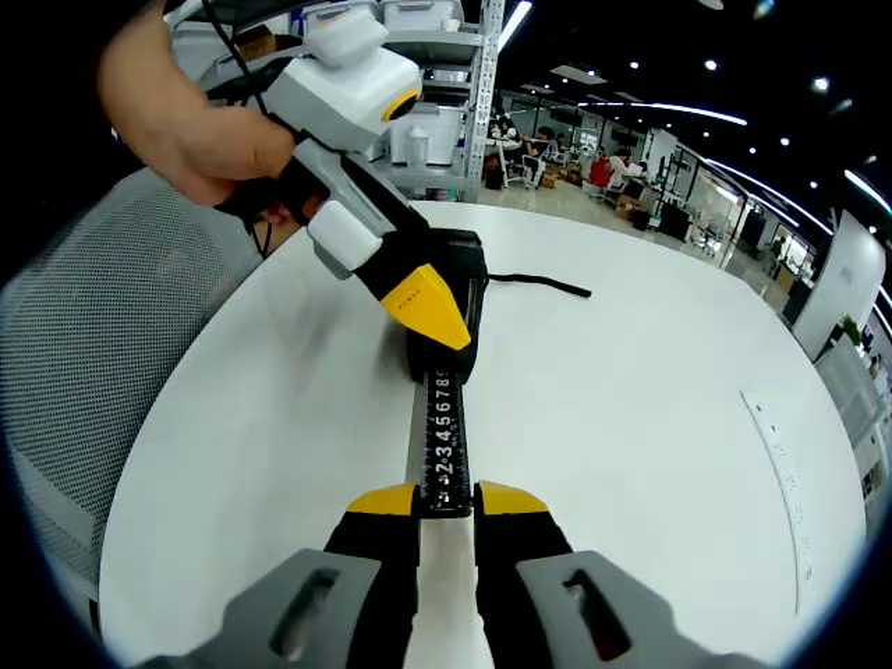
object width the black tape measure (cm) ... 2
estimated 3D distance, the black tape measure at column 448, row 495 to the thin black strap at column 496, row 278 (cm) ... 23
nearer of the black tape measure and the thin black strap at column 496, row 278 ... black tape measure
